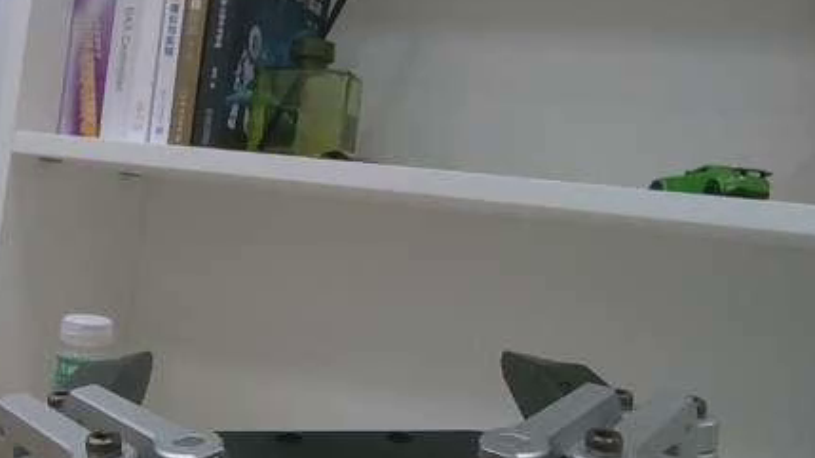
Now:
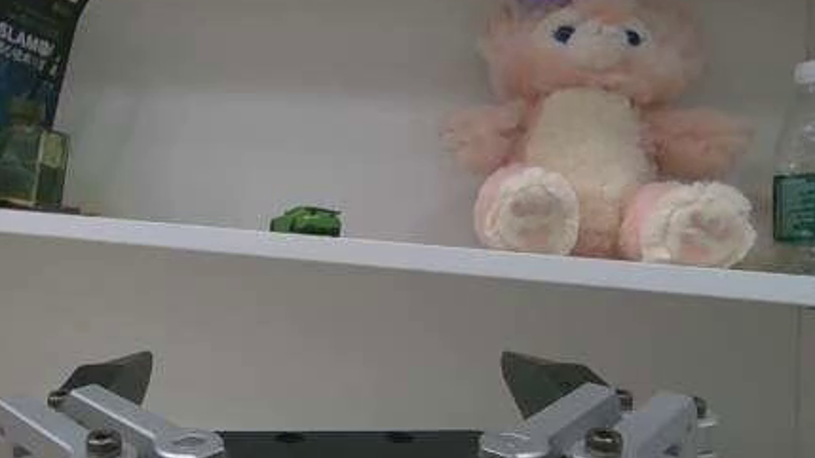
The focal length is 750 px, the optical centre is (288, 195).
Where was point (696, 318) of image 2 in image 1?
out of view
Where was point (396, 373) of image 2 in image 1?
[730, 358]
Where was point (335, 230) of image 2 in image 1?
[763, 194]
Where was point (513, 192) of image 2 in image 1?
out of view
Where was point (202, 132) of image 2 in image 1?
[491, 80]
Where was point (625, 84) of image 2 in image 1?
out of view
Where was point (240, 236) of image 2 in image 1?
[662, 198]
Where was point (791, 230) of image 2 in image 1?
out of view
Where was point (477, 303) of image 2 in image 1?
out of view
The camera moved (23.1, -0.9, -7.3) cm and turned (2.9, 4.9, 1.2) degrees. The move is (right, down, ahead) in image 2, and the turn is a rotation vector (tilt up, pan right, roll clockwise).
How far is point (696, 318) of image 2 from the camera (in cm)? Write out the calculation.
In image 1: out of view, so can't triangulate
Depth by eye ≈ 70.1 cm
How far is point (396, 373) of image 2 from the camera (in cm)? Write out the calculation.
In image 1: (730, 358)
Lens distortion: small
With the camera's turn undone = (730, 358) rotated by (-2.9, -4.9, -1.2) degrees = (656, 382)
Disparity in x = 656 - 396 = 260 px
Pixels from centre = 656 - 288 = 368 px
Depth = (focal length * move right - pixels from centre * move ahead) / disparity = (750 * 23.1 - 368 * (-7.3)) / 260 = (17325 - (-2686.4)) / 260 = 20011.4 / 260 = 77.0 cm
